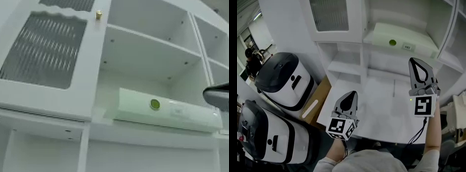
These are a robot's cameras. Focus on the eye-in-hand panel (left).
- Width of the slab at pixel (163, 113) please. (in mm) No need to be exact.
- That'd be about 71 mm.
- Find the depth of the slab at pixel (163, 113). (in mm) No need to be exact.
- It's roughly 343 mm from the lens.
